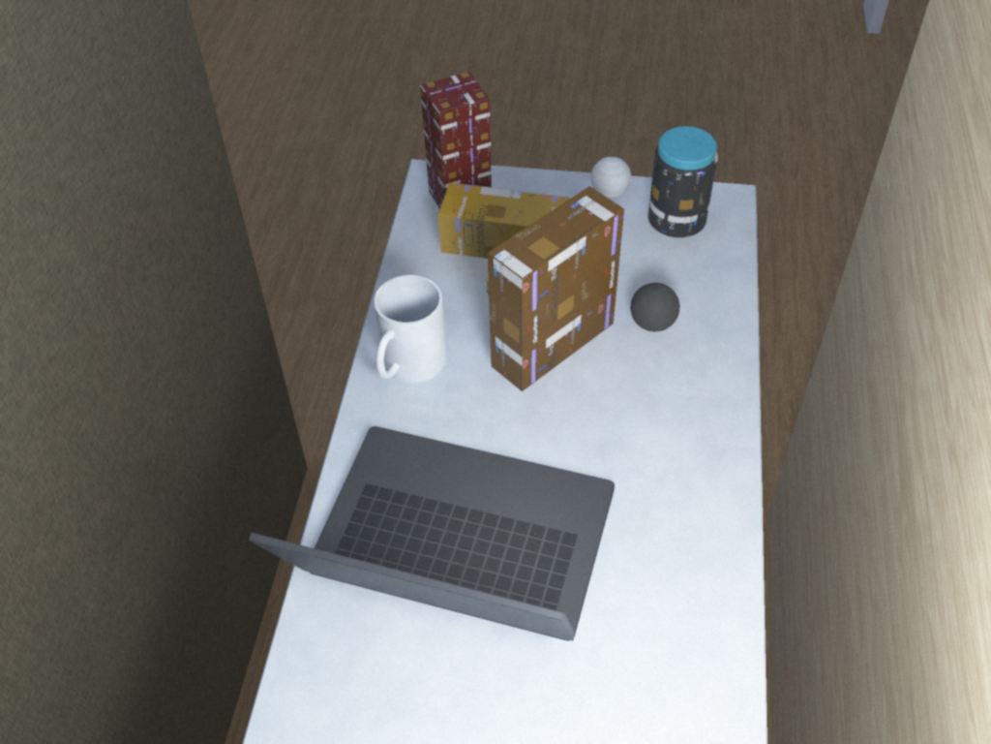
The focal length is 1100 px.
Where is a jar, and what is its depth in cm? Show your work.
Location: (682, 181)
Endpoints: (672, 237), (691, 127)
Span in the image = sqrt((691 - 672)**2 + (237 - 127)**2) = 112 px
Actual span ~ 15.8 cm
Depth = focal length * actual span / span in the image = 1100 * 15.8 / 112 = 155.2 cm
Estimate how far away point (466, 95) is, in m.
1.526
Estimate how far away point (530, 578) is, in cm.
124.8
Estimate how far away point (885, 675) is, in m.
1.344
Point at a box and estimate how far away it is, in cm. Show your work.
Location: (554, 287)
Endpoints: (489, 333), (621, 235)
Span in the image = sqrt((621 - 489)**2 + (333 - 235)**2) = 164 px
Actual span ~ 20.7 cm
Depth = focal length * actual span / span in the image = 1100 * 20.7 / 164 = 138.8 cm
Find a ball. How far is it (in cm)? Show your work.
Location: (654, 307)
Endpoints: (633, 296), (677, 318)
Span in the image = sqrt((677 - 633)**2 + (318 - 296)**2) = 49 px
Actual span ~ 6.5 cm
Depth = focal length * actual span / span in the image = 1100 * 6.5 / 49 = 145.9 cm
